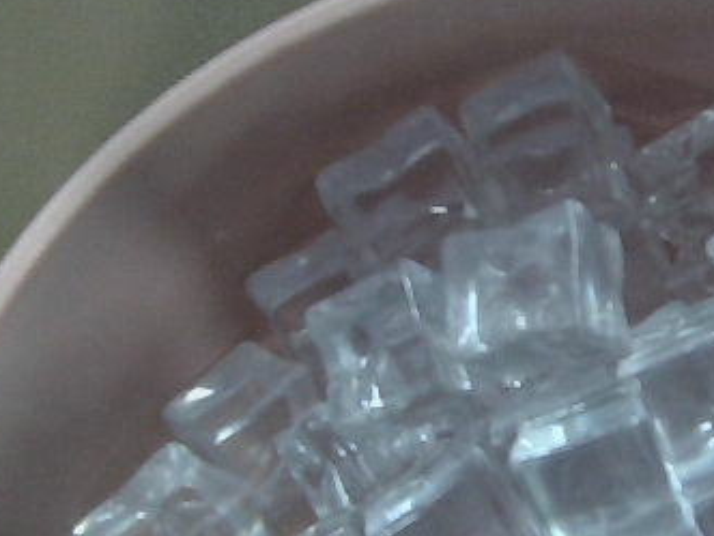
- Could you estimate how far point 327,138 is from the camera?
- It's 157mm away.
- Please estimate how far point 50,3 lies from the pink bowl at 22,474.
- Best guess: 119mm.
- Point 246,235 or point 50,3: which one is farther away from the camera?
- Point 50,3 is further.
